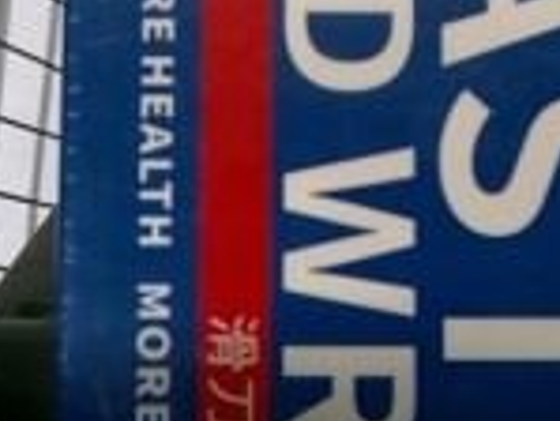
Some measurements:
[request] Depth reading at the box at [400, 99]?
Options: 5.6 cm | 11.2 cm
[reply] 5.6 cm
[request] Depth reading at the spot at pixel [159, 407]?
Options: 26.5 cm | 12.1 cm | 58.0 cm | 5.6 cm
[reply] 5.6 cm
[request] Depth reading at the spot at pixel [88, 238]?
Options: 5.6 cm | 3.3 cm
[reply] 5.6 cm
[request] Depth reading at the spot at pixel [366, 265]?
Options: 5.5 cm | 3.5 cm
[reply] 5.5 cm
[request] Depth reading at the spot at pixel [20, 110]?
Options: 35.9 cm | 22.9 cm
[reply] 22.9 cm
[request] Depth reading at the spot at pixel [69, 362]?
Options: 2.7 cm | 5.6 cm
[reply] 5.6 cm
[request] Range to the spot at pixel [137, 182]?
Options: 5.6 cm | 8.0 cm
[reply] 5.6 cm
